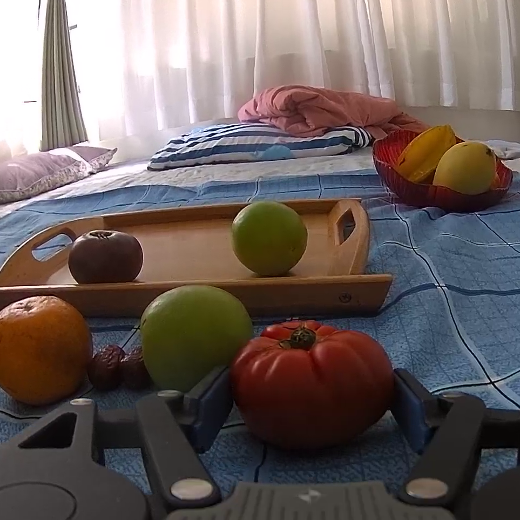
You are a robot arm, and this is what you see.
Which side of the photo, top or bottom, should a crop start from so that the dark purple fruit at (101, 255) disappears before the tomato at (305, 391)?
top
Someone meant to say 'the left one' of the dark purple fruit at (101, 255) and the tomato at (305, 391), as the camera sees them, but said 'the right one' by mistake. Which did they intend, the dark purple fruit at (101, 255) or the tomato at (305, 391)?
the dark purple fruit
Moving the dark purple fruit at (101, 255) the greatest distance sideways to touch a side border, which border, right or left, would it touch?
right
Spin the picture a full turn in its own plane. Which side of the tomato at (305, 391) is the green fruit at (194, 328) on then, right or left?
left
